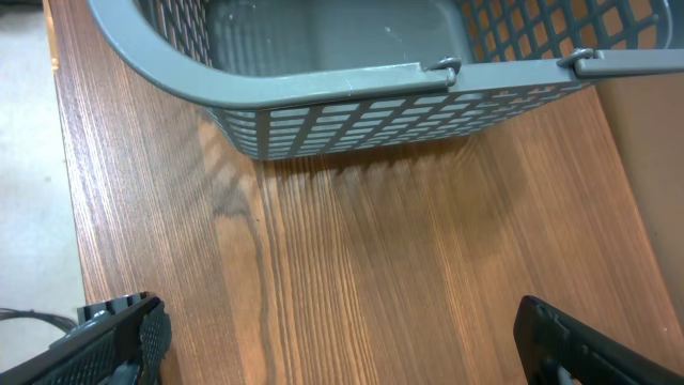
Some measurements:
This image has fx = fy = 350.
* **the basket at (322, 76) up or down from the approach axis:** up
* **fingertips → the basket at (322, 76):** 4.8 in
